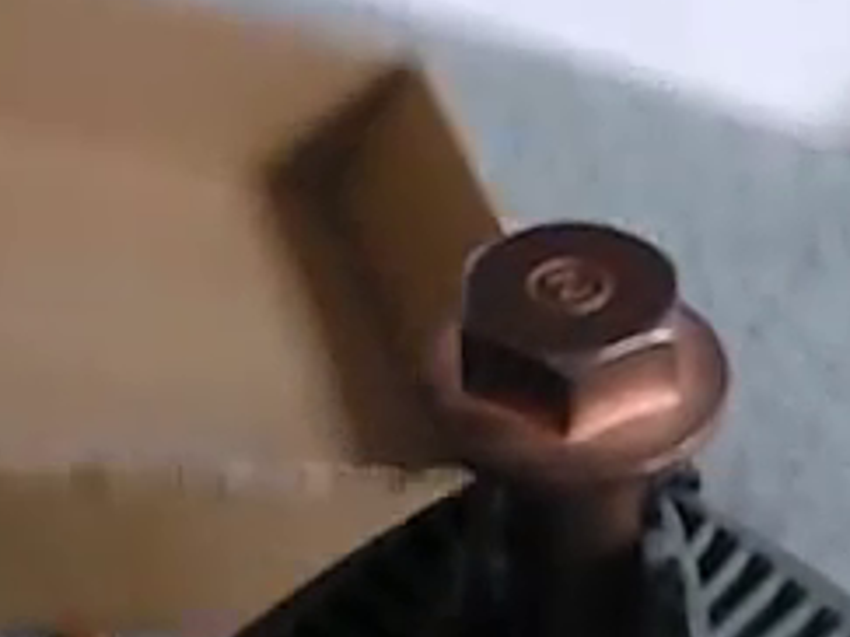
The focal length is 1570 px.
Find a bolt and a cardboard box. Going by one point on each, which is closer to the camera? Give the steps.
Bolt: pixel (571, 334), depth ≈ 11.0 cm
Cardboard box: pixel (96, 271), depth ≈ 35.5 cm
Compare the depths: 11.0 < 35.5
Closer: bolt
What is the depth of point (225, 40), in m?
0.381
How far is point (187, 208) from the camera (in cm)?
38.9
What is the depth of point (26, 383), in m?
0.319
